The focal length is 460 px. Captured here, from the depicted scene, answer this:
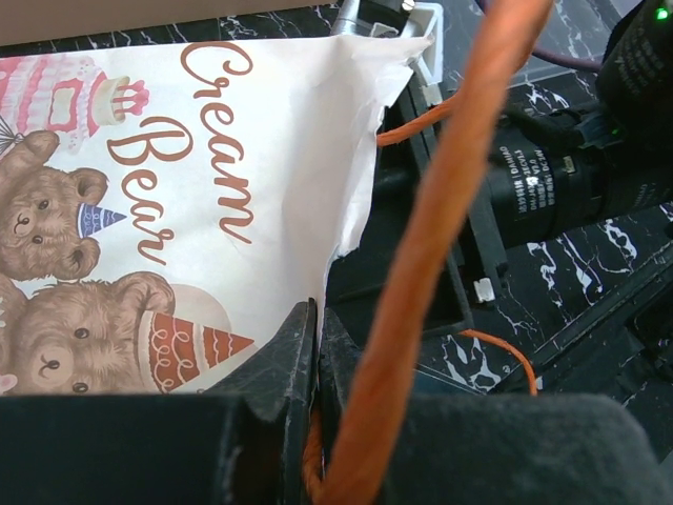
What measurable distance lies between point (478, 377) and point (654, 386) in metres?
0.189

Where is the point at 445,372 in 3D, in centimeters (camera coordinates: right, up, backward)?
(8.5, -9.4, -35.7)

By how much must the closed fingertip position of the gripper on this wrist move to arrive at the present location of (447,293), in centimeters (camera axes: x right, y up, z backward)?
(4.8, 0.5, -2.1)

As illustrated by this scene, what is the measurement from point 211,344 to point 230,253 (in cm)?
3.6

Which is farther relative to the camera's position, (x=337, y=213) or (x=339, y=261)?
(x=339, y=261)

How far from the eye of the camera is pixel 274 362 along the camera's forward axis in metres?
0.093

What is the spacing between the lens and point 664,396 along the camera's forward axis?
1.382ft

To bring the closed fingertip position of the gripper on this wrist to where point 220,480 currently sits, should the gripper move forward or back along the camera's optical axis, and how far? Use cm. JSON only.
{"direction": "back", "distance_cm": 11.7}

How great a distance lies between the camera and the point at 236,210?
0.590 ft

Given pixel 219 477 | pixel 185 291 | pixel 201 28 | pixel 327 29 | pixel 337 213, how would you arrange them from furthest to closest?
pixel 327 29 > pixel 201 28 > pixel 185 291 > pixel 337 213 > pixel 219 477

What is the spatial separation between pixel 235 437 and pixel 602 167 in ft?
0.678

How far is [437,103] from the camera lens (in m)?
0.179

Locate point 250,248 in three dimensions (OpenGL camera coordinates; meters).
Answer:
(-0.033, 0.001, -0.176)

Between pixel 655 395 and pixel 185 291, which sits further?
pixel 655 395

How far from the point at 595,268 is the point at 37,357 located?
18.22 inches

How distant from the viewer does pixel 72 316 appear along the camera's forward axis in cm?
17.2

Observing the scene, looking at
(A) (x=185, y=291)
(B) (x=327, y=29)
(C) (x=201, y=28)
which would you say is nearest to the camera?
(A) (x=185, y=291)

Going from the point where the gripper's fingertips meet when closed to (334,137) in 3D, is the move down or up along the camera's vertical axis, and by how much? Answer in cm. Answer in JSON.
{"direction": "up", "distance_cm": 6.2}

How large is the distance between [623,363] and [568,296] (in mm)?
79

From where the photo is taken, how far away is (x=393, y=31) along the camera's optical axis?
207 millimetres

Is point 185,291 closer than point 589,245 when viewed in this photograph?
Yes

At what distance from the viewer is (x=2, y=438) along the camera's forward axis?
0.103ft

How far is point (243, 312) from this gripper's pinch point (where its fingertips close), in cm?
3.6

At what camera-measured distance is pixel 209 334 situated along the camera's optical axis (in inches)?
6.66

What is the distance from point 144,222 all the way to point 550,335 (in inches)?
14.11

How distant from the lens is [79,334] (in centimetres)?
17.1

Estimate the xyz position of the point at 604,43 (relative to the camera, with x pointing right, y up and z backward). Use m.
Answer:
(0.343, 0.268, -0.590)
